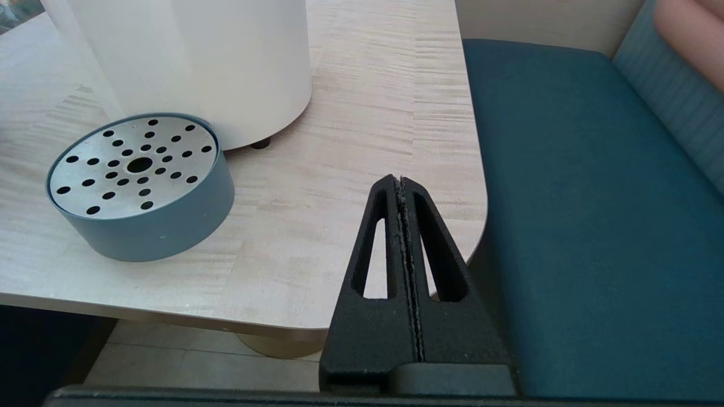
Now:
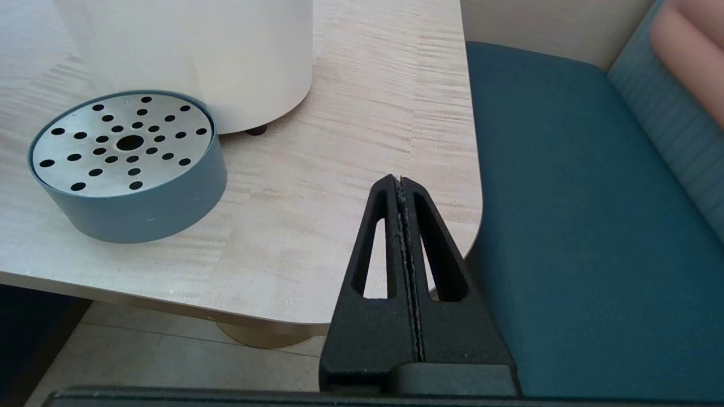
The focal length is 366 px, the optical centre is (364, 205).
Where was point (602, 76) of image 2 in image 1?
[606, 62]
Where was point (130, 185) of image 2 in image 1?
[141, 205]
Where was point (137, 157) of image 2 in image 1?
[146, 178]
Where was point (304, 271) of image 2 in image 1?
[314, 278]
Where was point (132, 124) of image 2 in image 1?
[141, 147]
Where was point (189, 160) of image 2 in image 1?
[196, 178]
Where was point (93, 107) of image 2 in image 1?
[103, 134]
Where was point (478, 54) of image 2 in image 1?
[478, 51]
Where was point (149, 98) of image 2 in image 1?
[156, 121]
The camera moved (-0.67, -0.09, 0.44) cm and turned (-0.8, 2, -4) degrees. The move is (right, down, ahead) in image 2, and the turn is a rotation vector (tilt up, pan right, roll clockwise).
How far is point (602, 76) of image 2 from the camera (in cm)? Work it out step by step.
Match in image 1: (606, 62)
Lens distortion: small
Without the rotation = (606, 62) rotated by (0.8, -2, 4) degrees = (599, 76)
Disparity in x = 599 - 602 = -3 px, too small to triangulate
Depth by eye: about 103.2 cm
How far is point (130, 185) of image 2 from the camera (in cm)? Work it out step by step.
Match in image 1: (141, 205)
Lens distortion: small
Without the rotation = (141, 205) rotated by (0.8, -2, 4) degrees = (124, 183)
Disparity in x = 124 - 130 = -6 px, too small to triangulate
Depth by eye: about 22.6 cm
